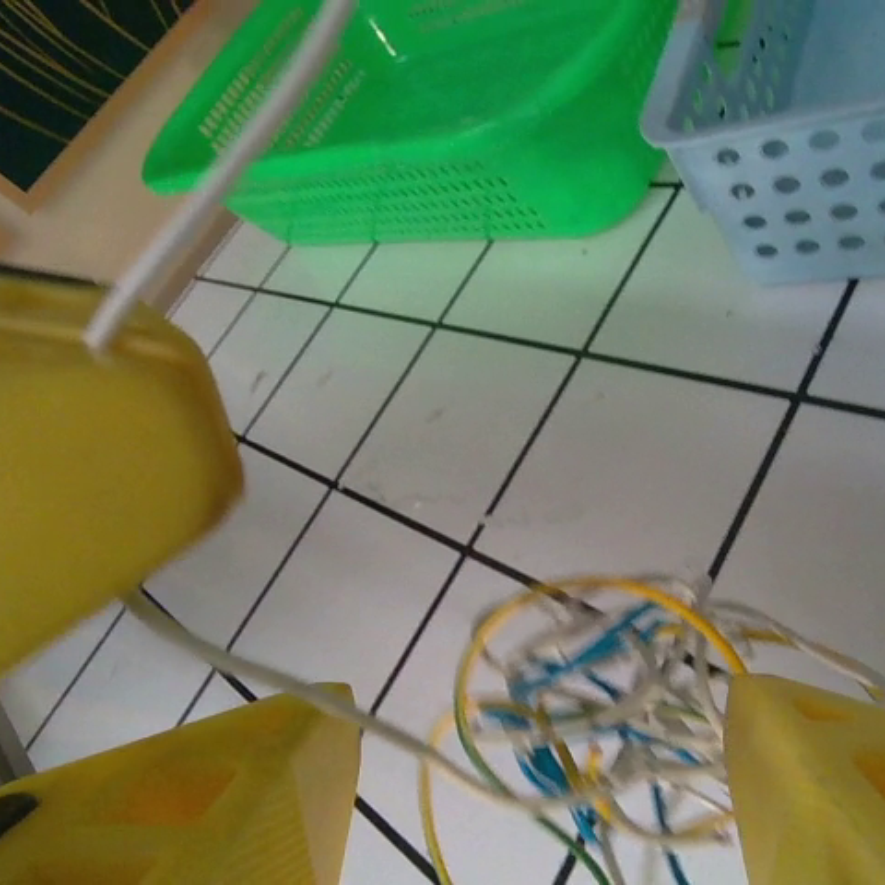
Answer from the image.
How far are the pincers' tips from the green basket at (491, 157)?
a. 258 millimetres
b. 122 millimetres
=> a
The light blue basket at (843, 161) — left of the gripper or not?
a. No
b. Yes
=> a
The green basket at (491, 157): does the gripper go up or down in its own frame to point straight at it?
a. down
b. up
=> b
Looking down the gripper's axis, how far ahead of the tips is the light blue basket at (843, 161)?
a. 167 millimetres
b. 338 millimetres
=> a
